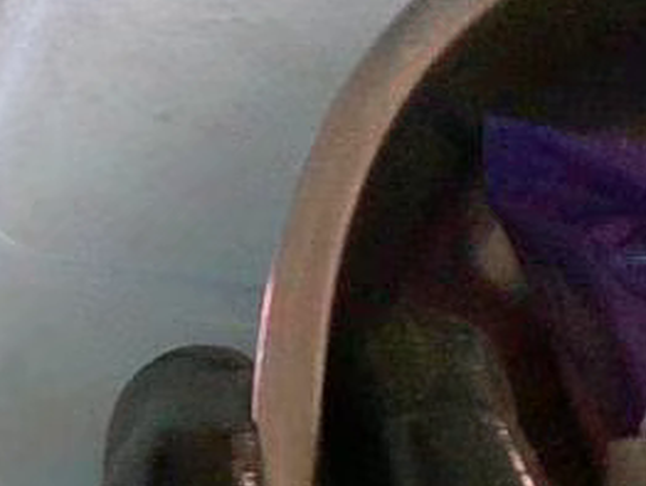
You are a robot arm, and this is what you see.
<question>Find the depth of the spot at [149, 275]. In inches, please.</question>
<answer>Around 4.4 in.</answer>
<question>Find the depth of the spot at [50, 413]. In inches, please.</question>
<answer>Around 3.9 in.</answer>
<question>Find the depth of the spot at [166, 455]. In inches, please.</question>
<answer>Around 2.6 in.</answer>
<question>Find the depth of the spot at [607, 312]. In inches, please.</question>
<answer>Around 4.5 in.</answer>
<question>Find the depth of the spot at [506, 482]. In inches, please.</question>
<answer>Around 2.6 in.</answer>
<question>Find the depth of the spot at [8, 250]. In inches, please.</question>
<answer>Around 4.2 in.</answer>
